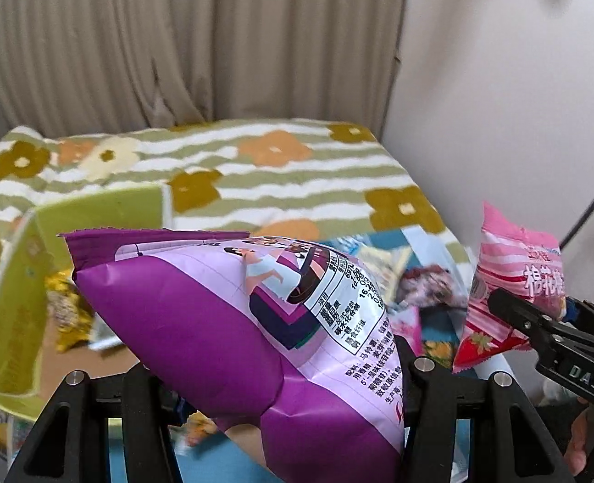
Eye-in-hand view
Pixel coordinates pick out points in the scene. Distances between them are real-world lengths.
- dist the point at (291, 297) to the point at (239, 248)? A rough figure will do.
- 2 centimetres.
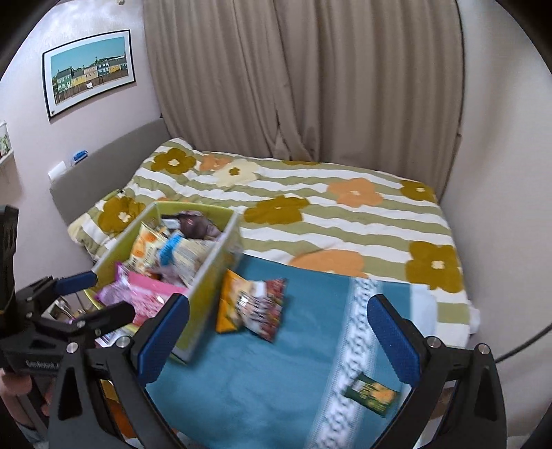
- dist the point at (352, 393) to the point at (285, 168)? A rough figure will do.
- 113 centimetres.
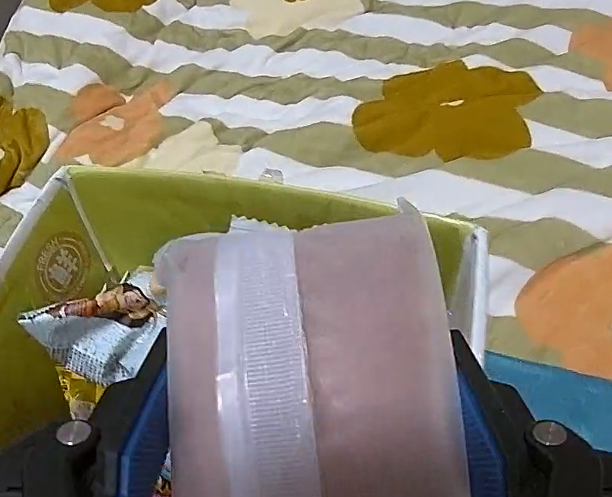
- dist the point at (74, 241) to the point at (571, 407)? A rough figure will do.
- 33 centimetres.
